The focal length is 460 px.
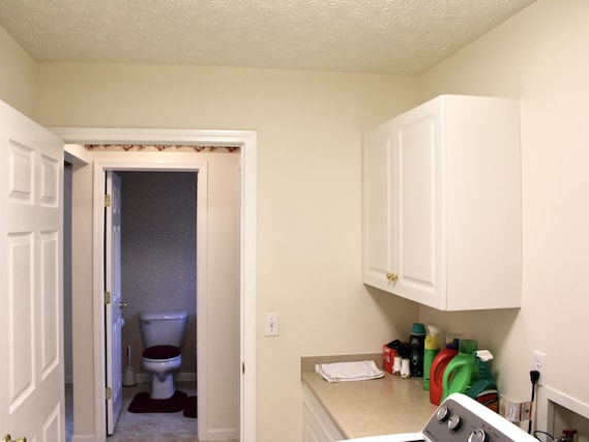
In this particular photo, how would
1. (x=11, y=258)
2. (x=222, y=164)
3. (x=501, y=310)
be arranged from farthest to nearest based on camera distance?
(x=222, y=164)
(x=501, y=310)
(x=11, y=258)

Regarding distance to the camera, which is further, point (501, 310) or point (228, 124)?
point (228, 124)

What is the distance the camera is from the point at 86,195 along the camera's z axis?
327 cm

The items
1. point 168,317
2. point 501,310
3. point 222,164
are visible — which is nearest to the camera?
point 501,310

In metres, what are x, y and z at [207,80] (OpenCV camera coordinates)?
(-0.43, -0.69, 2.22)

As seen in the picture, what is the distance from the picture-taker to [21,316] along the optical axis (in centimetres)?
155

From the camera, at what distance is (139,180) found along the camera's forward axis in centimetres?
474

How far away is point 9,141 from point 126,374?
3648mm

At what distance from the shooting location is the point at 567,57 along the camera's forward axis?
4.83 ft

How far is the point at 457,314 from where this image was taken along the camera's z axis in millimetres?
2112

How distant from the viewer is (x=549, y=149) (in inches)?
61.5

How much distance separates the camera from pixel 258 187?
7.43 ft

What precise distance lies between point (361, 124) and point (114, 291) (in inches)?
93.0

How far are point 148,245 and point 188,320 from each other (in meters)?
0.89

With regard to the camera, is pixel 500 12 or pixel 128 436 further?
pixel 128 436

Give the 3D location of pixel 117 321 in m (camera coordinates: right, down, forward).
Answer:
(-1.47, 0.83, 3.74)

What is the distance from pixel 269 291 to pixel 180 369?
9.96ft

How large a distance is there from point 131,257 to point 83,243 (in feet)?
4.87

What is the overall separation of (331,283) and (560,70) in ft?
4.41

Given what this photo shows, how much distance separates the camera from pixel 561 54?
1.50 m

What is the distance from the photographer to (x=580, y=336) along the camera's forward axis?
142 cm

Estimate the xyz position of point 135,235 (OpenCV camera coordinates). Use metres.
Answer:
(-1.66, 0.15, 4.70)
